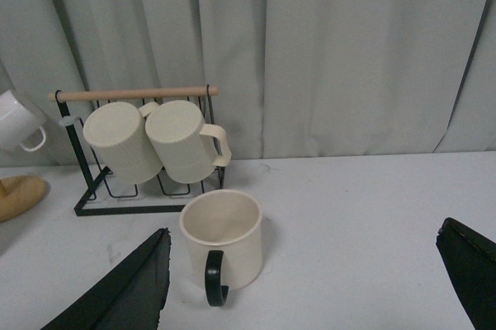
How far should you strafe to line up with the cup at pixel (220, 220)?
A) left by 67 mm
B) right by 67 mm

A

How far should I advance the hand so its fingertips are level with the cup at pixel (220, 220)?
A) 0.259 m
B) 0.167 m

A

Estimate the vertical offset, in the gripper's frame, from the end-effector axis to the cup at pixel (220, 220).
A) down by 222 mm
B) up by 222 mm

A

